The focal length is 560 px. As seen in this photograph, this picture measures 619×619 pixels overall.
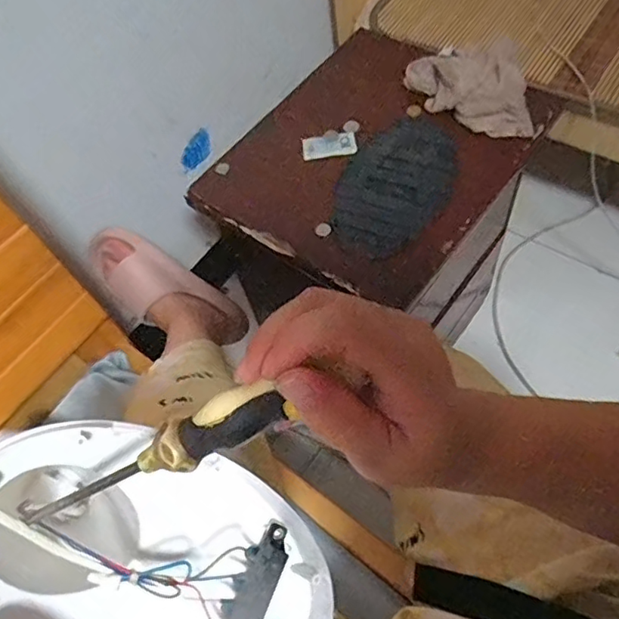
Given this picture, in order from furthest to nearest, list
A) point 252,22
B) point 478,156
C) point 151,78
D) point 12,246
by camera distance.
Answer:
point 252,22 → point 151,78 → point 478,156 → point 12,246

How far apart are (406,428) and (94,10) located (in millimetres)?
741

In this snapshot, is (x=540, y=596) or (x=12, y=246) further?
(x=12, y=246)

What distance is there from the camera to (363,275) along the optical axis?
639mm

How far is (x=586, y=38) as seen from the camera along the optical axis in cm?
90.1

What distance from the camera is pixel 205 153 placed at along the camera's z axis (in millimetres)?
980

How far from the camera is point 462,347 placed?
104.0cm

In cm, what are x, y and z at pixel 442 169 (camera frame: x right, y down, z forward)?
(15.9, -16.7, 67.2)

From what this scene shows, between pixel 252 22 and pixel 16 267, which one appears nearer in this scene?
pixel 16 267

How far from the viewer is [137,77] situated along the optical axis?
0.82 meters

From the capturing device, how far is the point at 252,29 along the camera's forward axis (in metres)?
0.96

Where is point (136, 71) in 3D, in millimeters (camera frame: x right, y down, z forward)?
(-251, -346, 817)

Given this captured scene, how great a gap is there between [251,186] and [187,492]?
0.43m

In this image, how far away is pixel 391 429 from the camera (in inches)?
8.96

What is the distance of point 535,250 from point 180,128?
708 millimetres

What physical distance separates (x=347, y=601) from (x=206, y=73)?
2.592ft

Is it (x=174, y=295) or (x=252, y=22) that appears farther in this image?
(x=252, y=22)

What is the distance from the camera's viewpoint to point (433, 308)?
1010 mm

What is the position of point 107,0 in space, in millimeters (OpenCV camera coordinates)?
(-261, -400, 727)

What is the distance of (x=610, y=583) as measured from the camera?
0.41m

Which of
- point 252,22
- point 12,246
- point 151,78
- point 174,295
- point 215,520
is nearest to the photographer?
point 215,520

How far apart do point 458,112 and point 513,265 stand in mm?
513

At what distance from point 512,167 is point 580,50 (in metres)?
0.40
